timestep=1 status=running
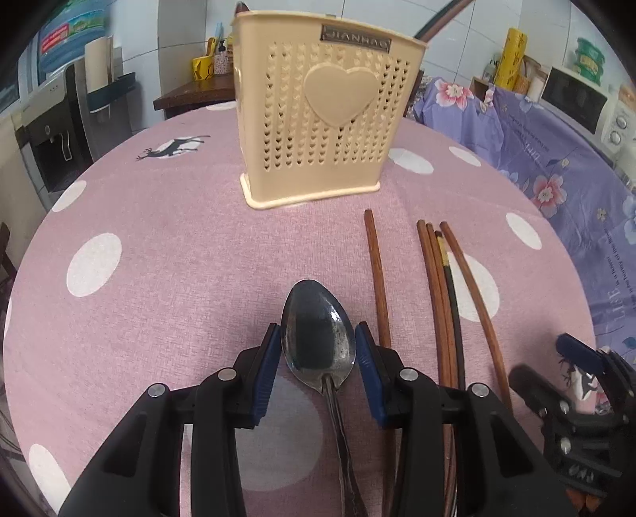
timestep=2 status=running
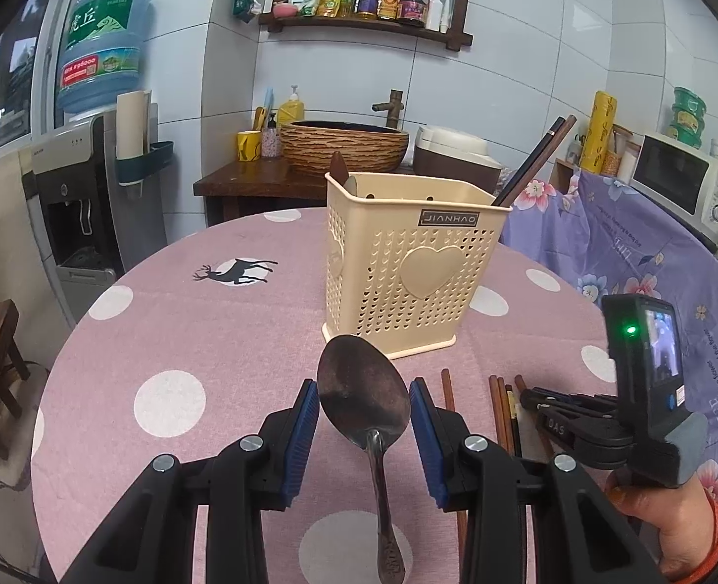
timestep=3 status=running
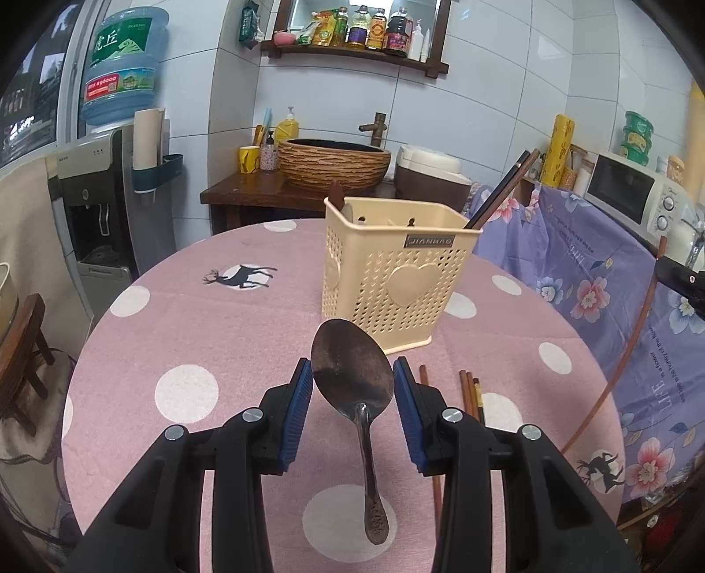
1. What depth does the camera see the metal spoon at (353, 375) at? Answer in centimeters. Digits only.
11.6
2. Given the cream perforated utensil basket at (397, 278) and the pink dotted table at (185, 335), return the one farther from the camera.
pink dotted table
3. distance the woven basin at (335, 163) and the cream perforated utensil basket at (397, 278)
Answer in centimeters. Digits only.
58.6
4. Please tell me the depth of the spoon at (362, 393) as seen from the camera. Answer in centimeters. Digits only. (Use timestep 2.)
11.8
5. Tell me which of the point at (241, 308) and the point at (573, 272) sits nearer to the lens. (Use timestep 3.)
point at (241, 308)
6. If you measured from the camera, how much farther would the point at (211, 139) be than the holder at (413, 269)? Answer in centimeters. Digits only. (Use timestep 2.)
52.3
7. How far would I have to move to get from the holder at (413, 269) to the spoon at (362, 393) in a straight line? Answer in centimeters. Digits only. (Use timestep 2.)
12.2
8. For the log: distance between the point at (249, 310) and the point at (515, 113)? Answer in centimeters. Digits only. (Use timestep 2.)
122.0
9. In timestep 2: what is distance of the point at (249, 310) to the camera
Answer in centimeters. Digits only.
31.0
